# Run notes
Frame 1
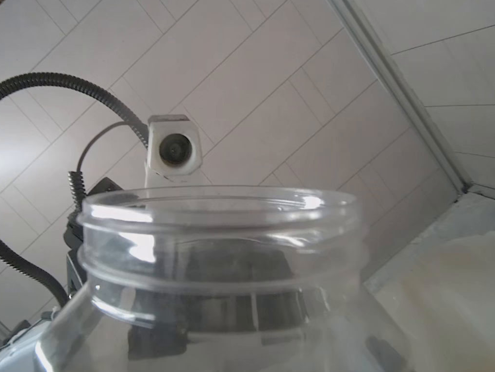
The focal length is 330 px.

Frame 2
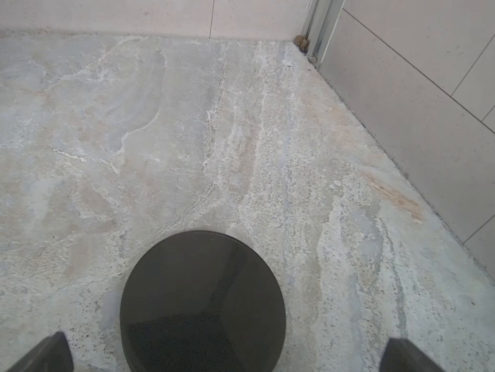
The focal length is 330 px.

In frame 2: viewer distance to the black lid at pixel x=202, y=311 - 17.1 cm
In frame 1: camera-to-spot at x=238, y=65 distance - 68.7 cm
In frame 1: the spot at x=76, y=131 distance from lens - 68.2 cm
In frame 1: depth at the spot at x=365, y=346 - 6.6 cm
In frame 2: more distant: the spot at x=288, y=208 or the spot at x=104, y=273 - The spot at x=288, y=208
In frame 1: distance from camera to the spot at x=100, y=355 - 6.0 cm
